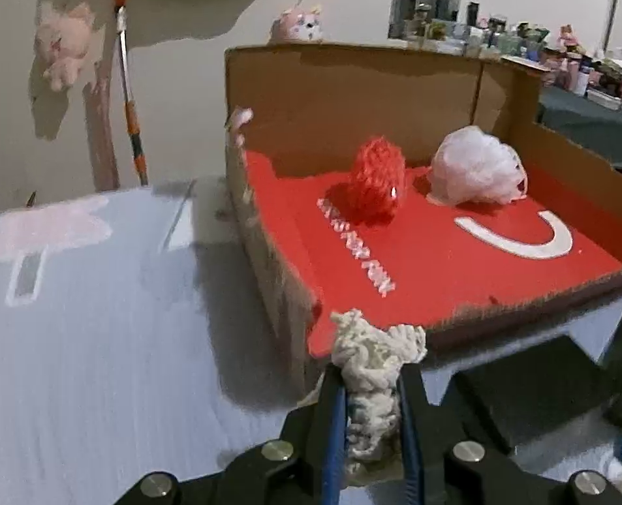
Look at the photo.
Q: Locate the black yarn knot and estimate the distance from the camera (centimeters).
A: black yarn knot not visible
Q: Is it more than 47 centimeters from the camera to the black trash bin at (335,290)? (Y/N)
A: not in this picture
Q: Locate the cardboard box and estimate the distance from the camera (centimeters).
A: (371,96), 38 centimeters
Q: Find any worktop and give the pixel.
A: (44,376)
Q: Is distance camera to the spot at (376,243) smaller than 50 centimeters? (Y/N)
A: Y
